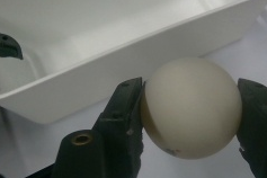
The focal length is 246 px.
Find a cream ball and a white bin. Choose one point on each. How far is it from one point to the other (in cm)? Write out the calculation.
Cream ball: at (189, 107), depth ≈ 8.4 cm
White bin: at (96, 23), depth ≈ 28.5 cm
Difference across the image ≈ 12.0 cm
Depth difference = 28.5 − 8.4 = 20.1 cm
Straight-line distance = √(difference across the image² + depth difference²) = √(12.0² + 20.1²) = 23.4 cm
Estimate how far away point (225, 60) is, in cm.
29.6
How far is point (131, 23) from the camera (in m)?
0.303
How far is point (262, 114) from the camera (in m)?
0.078
